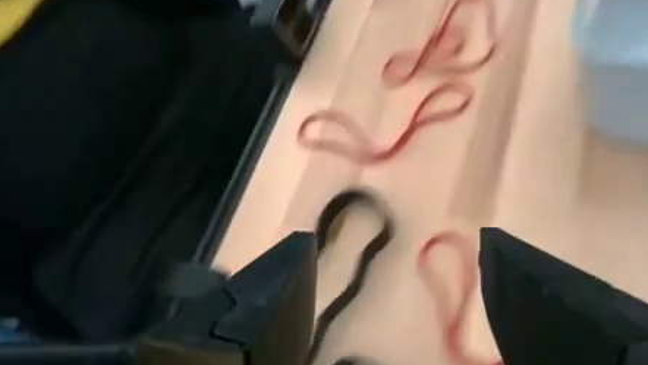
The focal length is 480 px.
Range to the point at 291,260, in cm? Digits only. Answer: 8.7
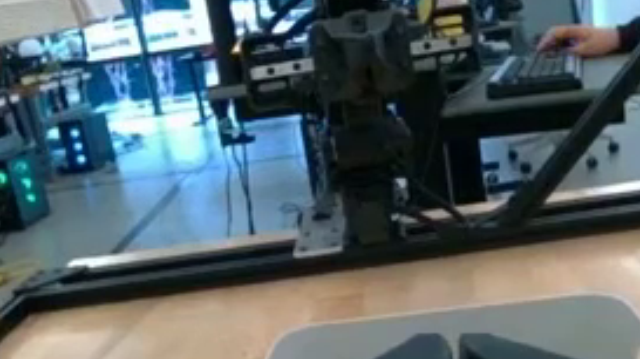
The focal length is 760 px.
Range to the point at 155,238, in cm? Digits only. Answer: 343.9
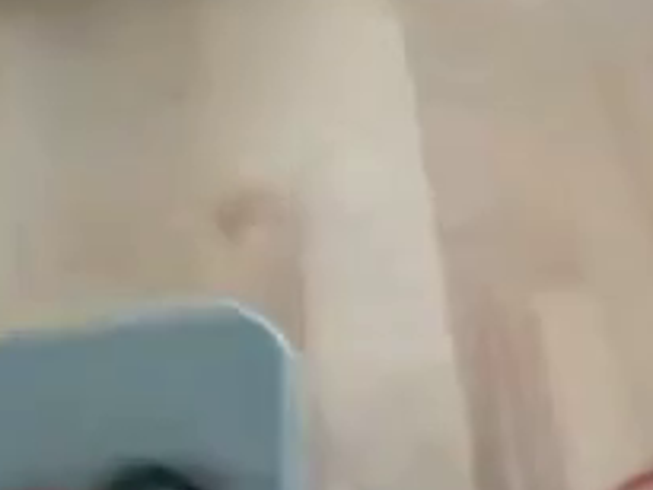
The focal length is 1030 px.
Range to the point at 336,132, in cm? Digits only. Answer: 40.8
